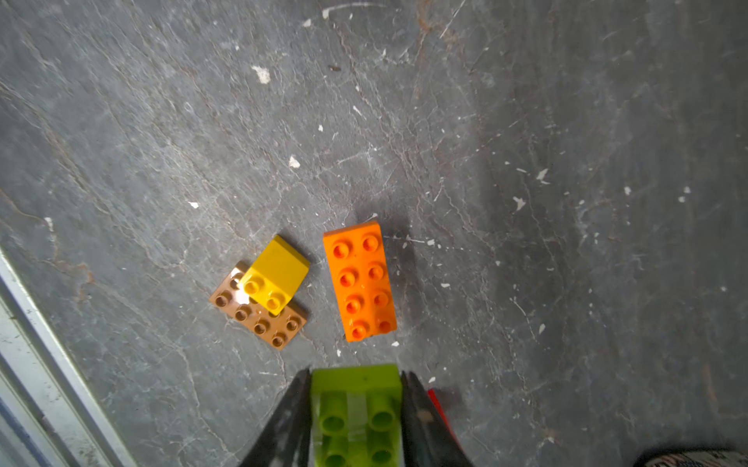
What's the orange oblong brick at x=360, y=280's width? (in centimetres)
Maybe 3.1 cm.
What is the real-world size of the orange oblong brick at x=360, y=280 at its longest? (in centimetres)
I'd say 6.1 cm.
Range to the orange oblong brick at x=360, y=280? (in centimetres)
Estimated at 14.7 cm.
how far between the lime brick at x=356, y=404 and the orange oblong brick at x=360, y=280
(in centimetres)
Approximately 6.8 cm.
